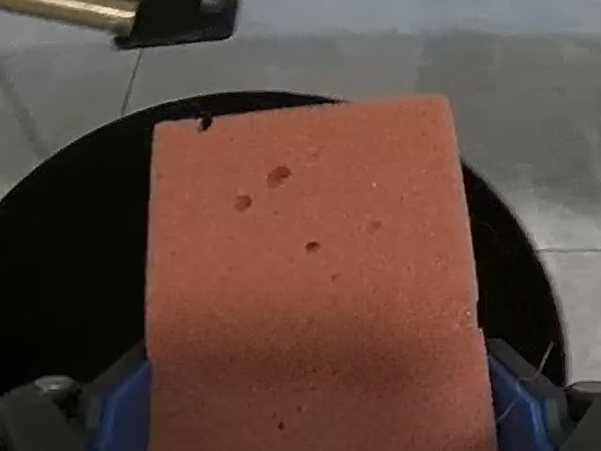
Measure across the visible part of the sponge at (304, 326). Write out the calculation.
True size ≈ 6.1 cm
Endpoints: (146, 333), (475, 320)
Apparent size = √((475 - 146)² + (333 - 320)²) = 329 px
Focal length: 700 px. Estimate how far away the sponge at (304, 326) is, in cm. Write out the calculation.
Depth = focal length × true size / apparent size = 700 × 6.1 / 329 = 13.0 cm
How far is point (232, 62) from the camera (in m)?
0.677
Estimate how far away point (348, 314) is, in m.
0.126
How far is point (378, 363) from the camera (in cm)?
12.2
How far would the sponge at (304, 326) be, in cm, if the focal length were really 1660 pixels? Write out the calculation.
Depth = focal length × true size / apparent size = 1660 × 6.1 / 329 = 30.8 cm
